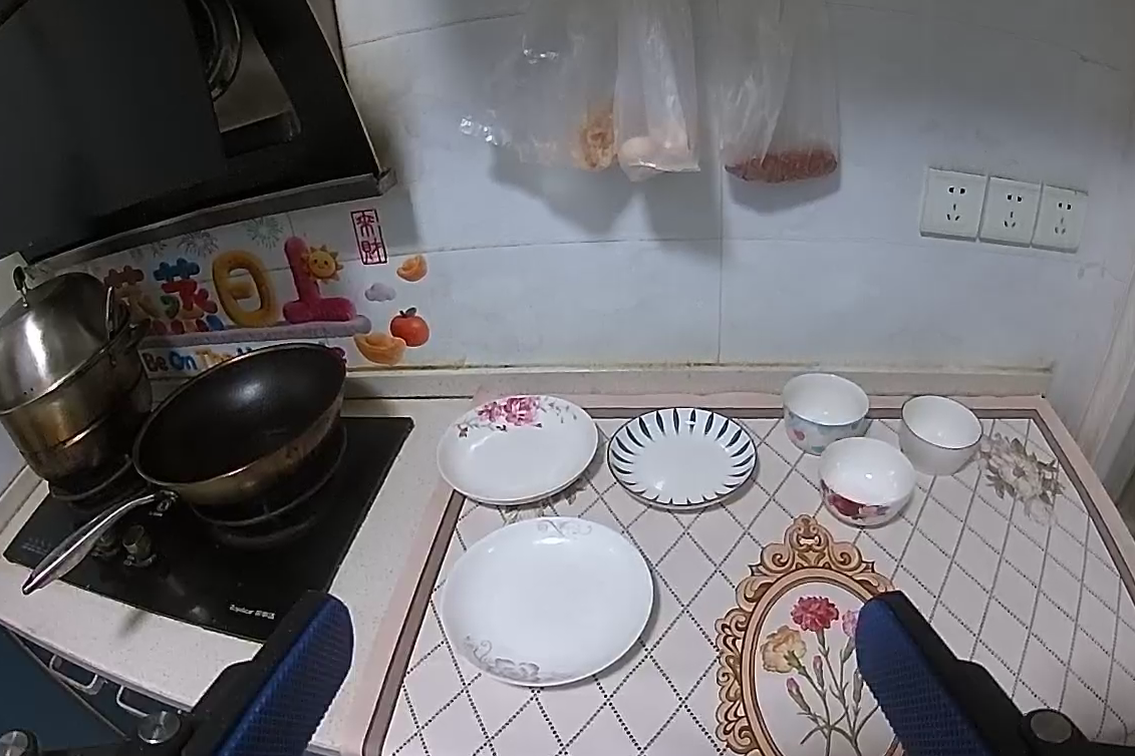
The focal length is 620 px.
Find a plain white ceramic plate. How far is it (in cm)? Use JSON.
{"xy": [548, 601], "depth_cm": 61.3}
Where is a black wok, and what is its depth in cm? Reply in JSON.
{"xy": [242, 428], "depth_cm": 77.4}
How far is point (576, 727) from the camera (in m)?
0.498
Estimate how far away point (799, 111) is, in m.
0.605
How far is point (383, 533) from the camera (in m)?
0.705
